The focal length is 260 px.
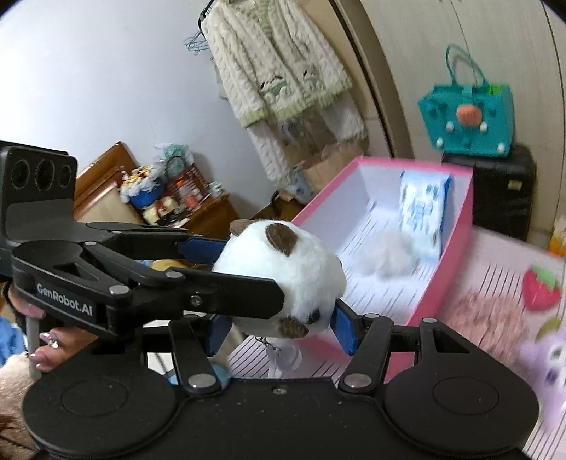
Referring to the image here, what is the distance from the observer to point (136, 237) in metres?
0.153

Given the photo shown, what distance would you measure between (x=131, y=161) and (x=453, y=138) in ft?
5.028

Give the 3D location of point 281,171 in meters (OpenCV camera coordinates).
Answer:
(0.005, -0.334, 1.163)

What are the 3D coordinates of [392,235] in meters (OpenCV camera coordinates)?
(0.157, -0.015, 0.345)

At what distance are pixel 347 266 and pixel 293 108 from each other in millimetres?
834

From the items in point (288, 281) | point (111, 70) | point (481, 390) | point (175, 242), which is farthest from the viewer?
point (111, 70)

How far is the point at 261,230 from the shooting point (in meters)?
0.126

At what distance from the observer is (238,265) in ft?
0.400

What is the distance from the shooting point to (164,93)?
122.3 cm

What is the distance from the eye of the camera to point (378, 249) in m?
0.339

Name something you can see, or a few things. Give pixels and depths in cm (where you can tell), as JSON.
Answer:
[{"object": "strawberry plush", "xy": [541, 287]}, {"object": "plush toy", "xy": [301, 269], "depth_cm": 11.9}, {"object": "purple plush", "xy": [552, 357]}]

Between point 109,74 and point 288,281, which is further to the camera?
point 109,74

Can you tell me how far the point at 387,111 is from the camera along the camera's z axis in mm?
1070

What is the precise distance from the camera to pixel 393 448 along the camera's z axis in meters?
0.034

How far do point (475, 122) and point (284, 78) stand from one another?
2.413ft

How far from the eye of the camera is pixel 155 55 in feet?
3.557

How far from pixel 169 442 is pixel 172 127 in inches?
63.13

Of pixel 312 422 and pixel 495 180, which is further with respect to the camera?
pixel 495 180
